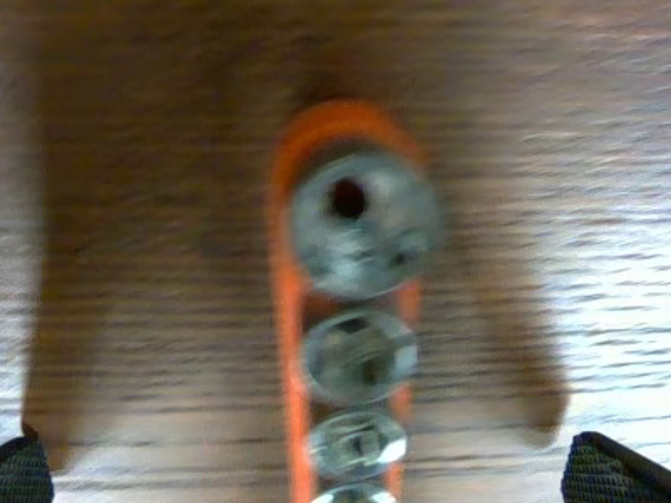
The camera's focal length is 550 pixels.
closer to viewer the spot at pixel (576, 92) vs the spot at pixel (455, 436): spot at pixel (576, 92)
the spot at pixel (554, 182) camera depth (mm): 78
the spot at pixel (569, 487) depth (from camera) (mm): 95
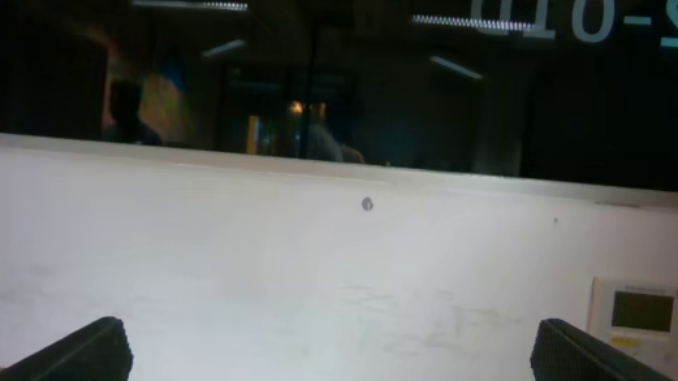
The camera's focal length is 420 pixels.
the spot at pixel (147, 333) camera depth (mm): 669
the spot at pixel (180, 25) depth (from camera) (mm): 701
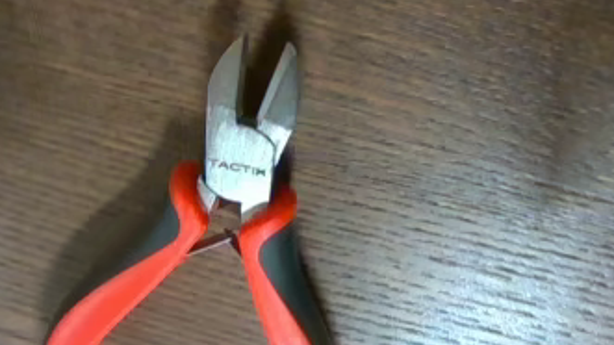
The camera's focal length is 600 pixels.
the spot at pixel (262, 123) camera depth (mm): 104
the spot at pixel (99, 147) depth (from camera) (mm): 122
